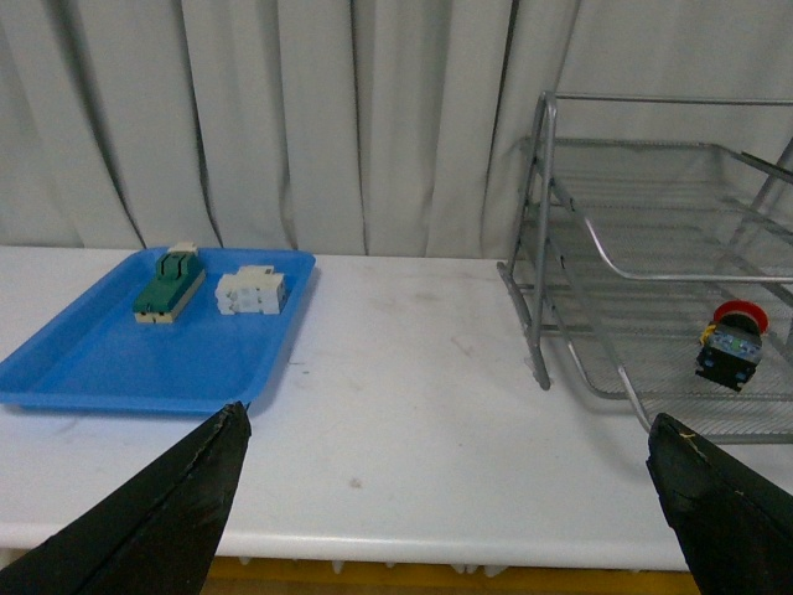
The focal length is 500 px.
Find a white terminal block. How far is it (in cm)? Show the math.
Position in the image: (250, 291)
Edges: (216, 290), (285, 290)
Span in the image = 285 - 216 = 69 px
Real span ≈ 8.5 cm
Distance = focal length * real span / span in the image = 500 * 8.5 / 69 = 61.6 cm
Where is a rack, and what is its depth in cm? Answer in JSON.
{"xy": [544, 248], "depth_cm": 50.4}
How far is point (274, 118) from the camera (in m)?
0.628
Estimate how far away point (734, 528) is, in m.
0.076
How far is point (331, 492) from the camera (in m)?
0.390
